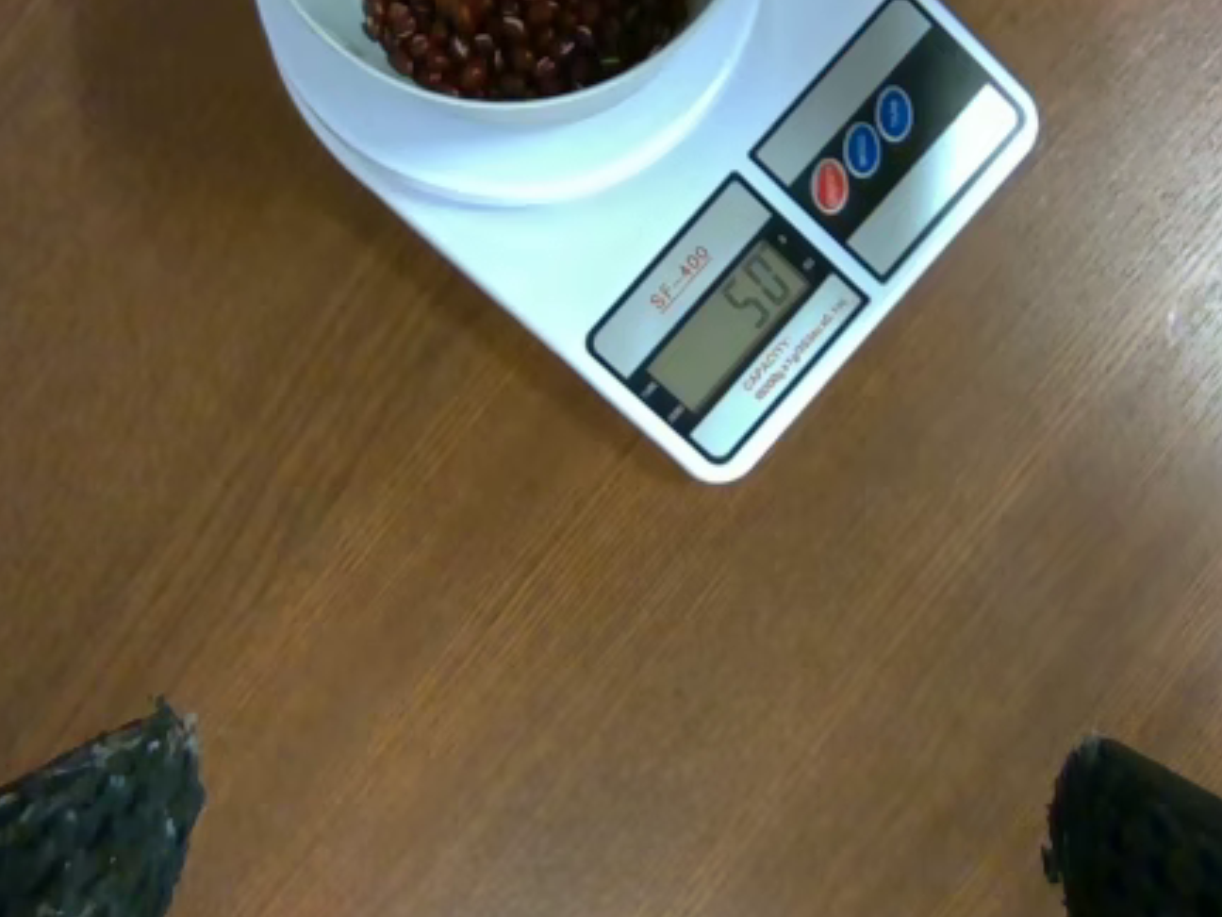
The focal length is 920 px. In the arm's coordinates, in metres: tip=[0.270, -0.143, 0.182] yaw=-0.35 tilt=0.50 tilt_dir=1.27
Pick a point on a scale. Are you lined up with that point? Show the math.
Scale: pixel (700, 230)
Going straight down, the gripper lands at: (650, 587)
Offset right in the image ≈ 0.013 m
Offset up in the image ≈ 0.106 m
Image right, in the arm's axes = (cos(yaw), sin(yaw)) = (cos(-0.35), sin(-0.35)) = (0.939, -0.343)
Image up, in the arm's axes = (-sin(yaw), cos(yaw)) = (0.343, 0.939)
Move = offset right × image right + offset up × image up = 0.013 × (0.939, -0.343) + 0.106 × (0.343, 0.939) = (0.049, 0.095) m
New position = tip + move = (0.270, -0.143) + (0.049, 0.095) = (0.319, -0.048) m
Length of the move = √(0.049² + 0.095²) = 0.107 m
Lined up (within 0.02 m)? 0.107 ≥ 0.02, so no
